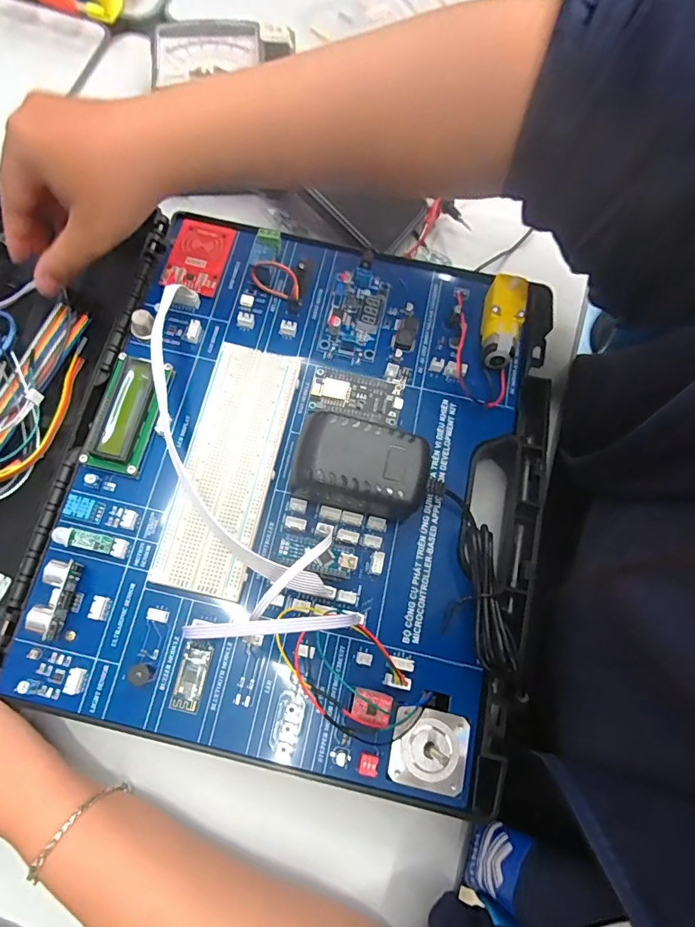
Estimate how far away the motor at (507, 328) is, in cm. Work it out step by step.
Endpoints: (510, 275), (494, 371)
True size ≈ 6.7 cm
Size in pixels = √((510 - 494)² + (371 - 275)²) = 97 px
Focal length ≈ 450 px
Depth = focal length · true size / size in pixels = 450 · 6.7 / 97 = 31.1 cm
